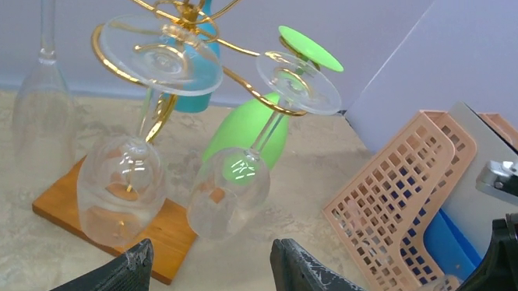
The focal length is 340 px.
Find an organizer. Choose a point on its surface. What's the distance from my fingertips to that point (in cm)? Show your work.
Where the fingertips would meet: pixel (220, 245), depth ≈ 14.8 cm
Organizer: pixel (380, 212), depth ≈ 58.8 cm
Ahead = object depth - fingertip depth = 58.8 - 14.8 = 44.0 cm
Right of the fingertips ≈ 25.9 cm
Down from the fingertips ≈ 1.7 cm
Straight-line distance = √(ahead² + right² + down²) = √(44.0² + 25.9² + 1.7²) = 51.1 cm
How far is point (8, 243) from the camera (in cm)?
41.3
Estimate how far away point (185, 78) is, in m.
0.187
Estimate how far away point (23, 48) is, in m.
0.550
